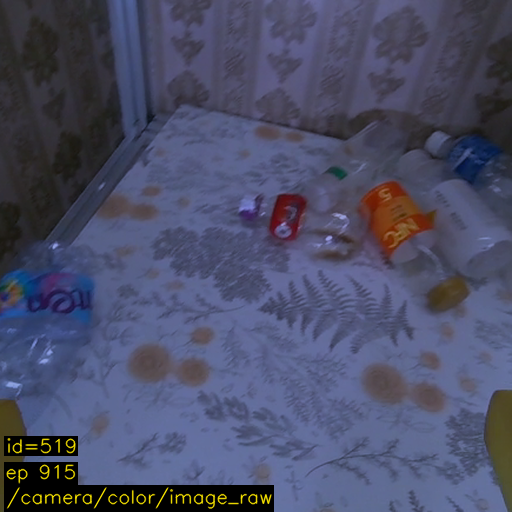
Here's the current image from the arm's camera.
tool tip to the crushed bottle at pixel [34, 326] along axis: 25cm
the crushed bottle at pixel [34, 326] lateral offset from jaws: left 18cm
